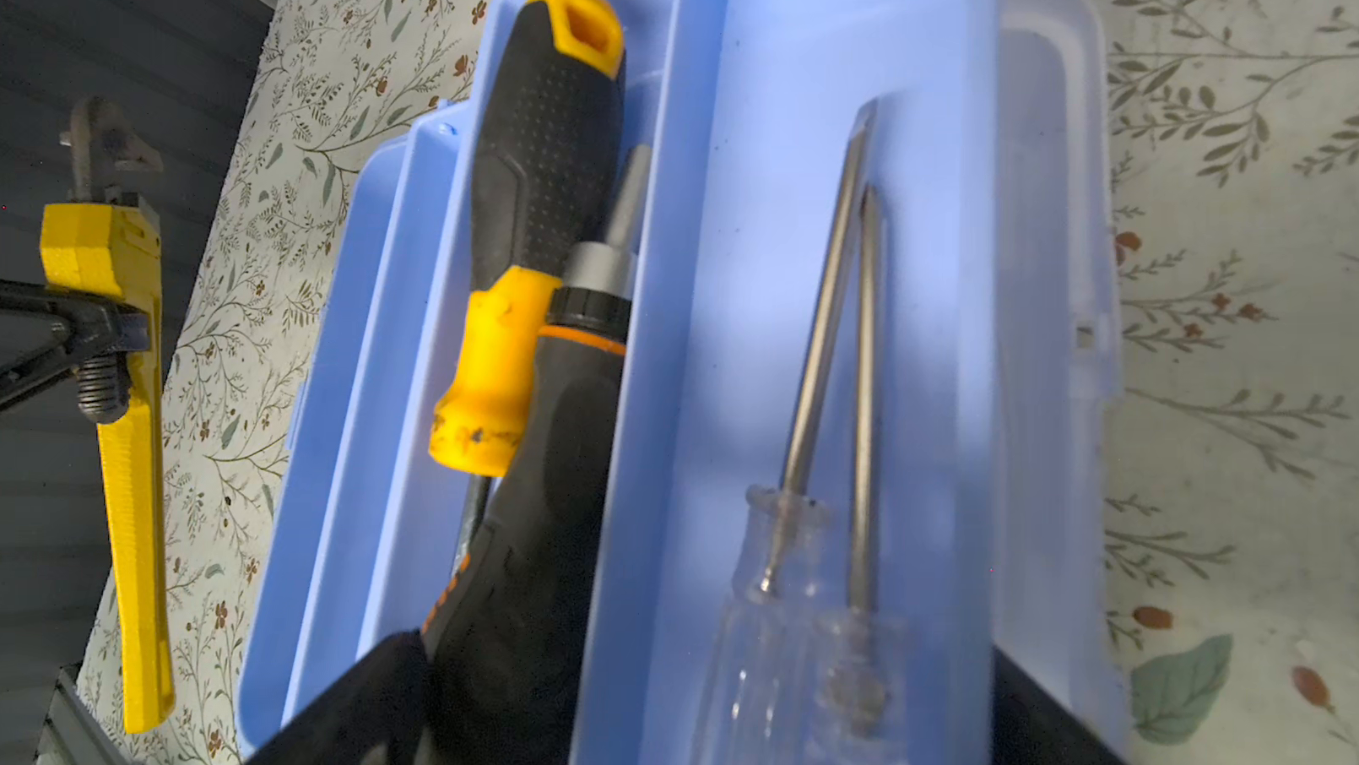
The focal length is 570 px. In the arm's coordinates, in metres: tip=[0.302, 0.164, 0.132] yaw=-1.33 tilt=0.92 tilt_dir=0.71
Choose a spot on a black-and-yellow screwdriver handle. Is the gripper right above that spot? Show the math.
Black-and-yellow screwdriver handle: pixel (551, 121)
Spot straight below the gripper: (866, 603)
Gap right in the picture: about -0.026 m
Gap up in the picture: about 0.104 m
Picture right, in the arm's axes = (cos(yaw), sin(yaw)) = (cos(-1.33), sin(-1.33)) = (0.238, -0.971)
Picture up, in the arm's axes = (-sin(yaw), cos(yaw)) = (0.971, 0.238)
Move = gap right * picture right + gap up * picture up = -0.026 * (0.238, -0.971) + 0.104 * (0.971, 0.238) = (0.095, 0.050) m
Target = tip + move = (0.302, 0.164) + (0.095, 0.050) = (0.397, 0.214) m
Distance to move = sqrt(0.095^2 + 0.050^2) = 0.107 m
Lined up (within 0.02 m)? 0.107 >= 0.02, so no
